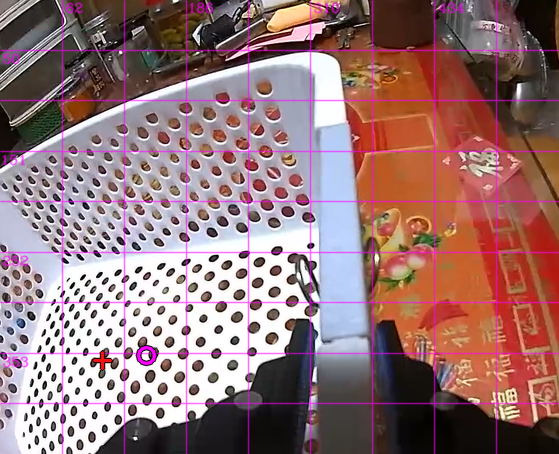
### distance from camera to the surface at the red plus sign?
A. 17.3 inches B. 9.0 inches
B. 9.0 inches

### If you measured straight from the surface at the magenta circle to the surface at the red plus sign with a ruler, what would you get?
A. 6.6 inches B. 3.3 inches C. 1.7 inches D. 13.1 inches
C. 1.7 inches

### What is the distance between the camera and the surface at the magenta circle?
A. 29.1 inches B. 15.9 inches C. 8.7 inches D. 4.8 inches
C. 8.7 inches

